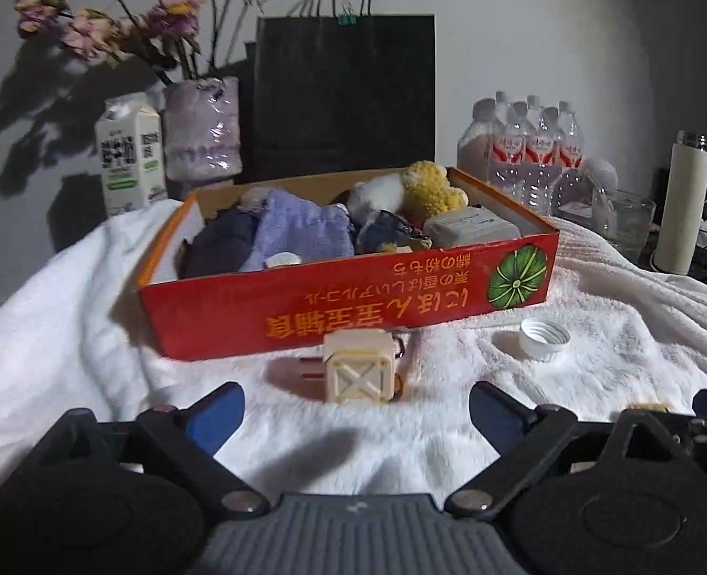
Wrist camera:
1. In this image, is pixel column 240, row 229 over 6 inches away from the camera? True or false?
true
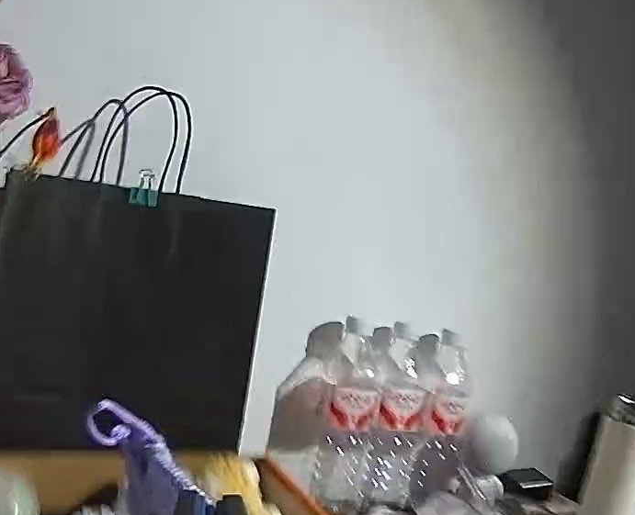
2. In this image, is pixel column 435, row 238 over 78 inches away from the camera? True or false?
false
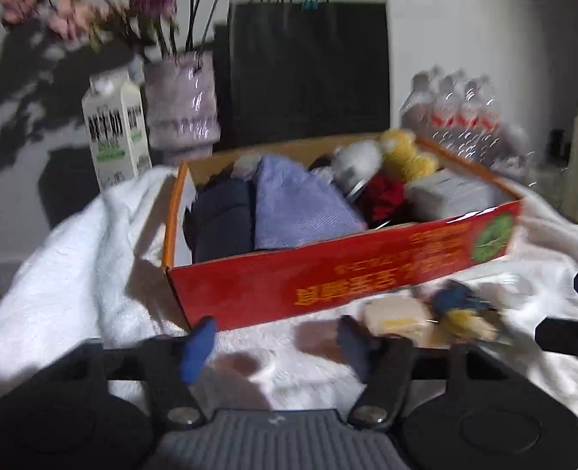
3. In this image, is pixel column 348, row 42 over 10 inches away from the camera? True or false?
true
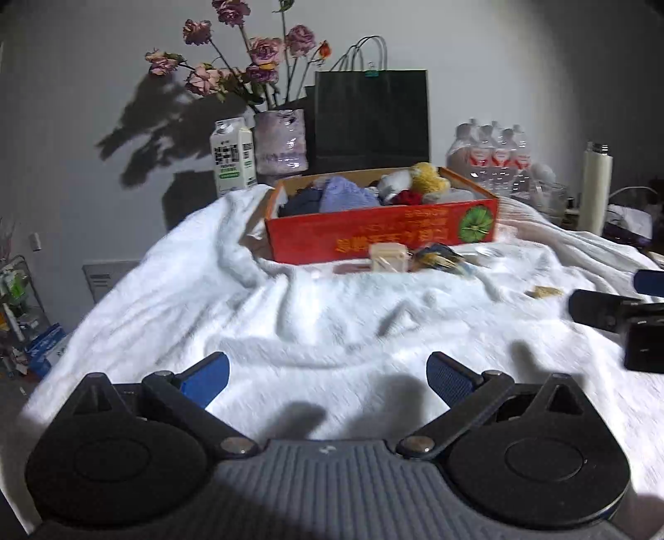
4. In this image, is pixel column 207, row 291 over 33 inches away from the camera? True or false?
false
